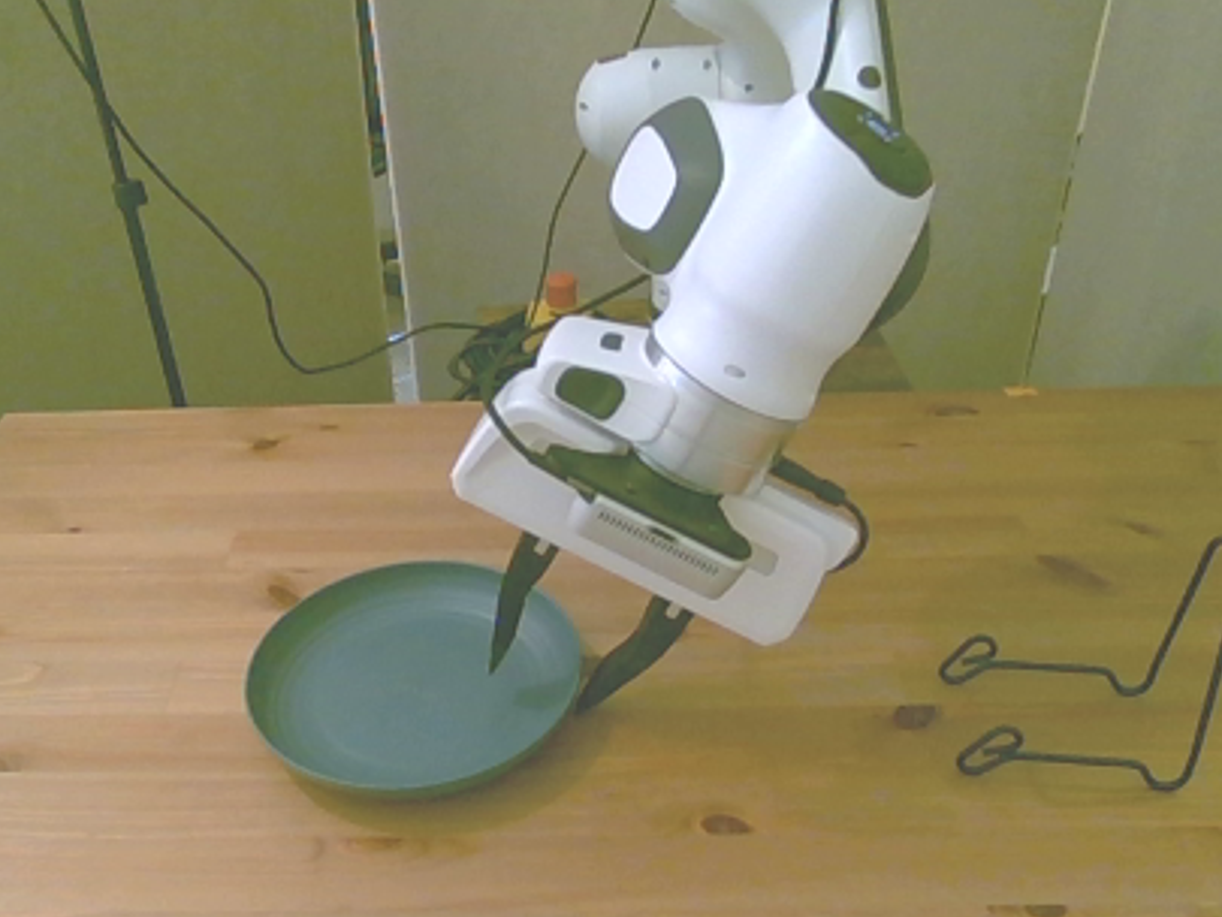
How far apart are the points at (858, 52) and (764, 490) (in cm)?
26.0
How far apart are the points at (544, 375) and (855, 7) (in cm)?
29.8
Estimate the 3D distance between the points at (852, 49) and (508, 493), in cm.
31.9
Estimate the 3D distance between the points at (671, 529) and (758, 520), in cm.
4.4
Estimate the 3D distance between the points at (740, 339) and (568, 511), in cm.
13.2
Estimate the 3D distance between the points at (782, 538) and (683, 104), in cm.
22.2
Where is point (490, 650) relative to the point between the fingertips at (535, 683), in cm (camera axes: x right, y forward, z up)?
-2.5, -1.9, 2.2
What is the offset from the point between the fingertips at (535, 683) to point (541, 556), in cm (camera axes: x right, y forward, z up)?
0.3, -5.1, 7.6
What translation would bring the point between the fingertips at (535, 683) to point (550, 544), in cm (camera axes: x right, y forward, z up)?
0.8, -5.5, 8.2
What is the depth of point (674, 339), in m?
0.553
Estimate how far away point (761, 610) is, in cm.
61.8
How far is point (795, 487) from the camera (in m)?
0.598
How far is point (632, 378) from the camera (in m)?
0.556
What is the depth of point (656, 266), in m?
0.573
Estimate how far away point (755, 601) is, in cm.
61.6
